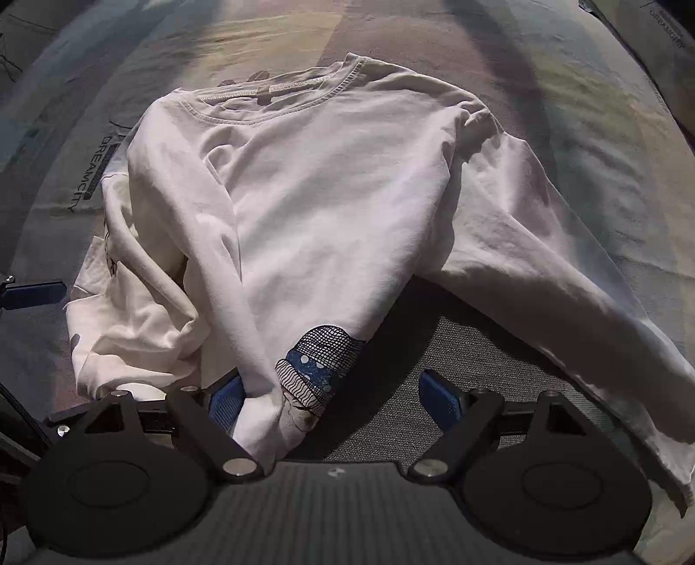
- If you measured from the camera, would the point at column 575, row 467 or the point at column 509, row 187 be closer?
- the point at column 575, row 467
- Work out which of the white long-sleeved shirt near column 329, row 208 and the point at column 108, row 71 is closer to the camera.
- the white long-sleeved shirt near column 329, row 208
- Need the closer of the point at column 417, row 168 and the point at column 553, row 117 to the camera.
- the point at column 417, row 168
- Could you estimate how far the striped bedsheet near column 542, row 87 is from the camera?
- 9.9 inches
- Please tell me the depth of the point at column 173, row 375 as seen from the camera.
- 5.8 inches
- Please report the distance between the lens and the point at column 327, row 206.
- 8.8 inches
